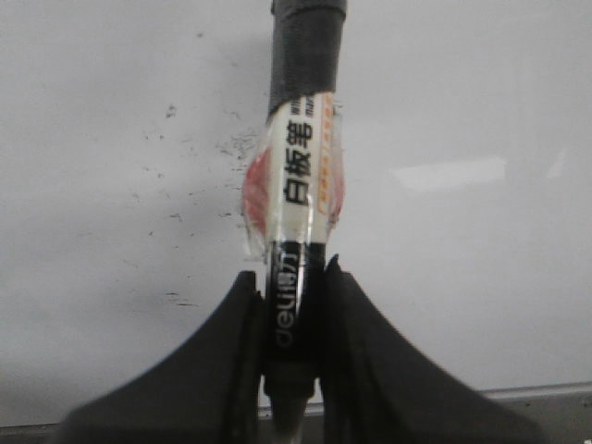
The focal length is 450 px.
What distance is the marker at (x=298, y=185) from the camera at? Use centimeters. 10.7 centimeters, roughly.
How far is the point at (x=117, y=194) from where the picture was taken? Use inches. About 9.6 inches.
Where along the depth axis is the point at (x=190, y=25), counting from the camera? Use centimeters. 18.8 centimeters.
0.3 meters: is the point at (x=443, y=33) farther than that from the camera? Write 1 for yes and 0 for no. 0
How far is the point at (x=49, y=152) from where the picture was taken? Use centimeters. Looks like 22.9 centimeters.
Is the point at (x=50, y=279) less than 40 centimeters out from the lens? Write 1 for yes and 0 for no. 1
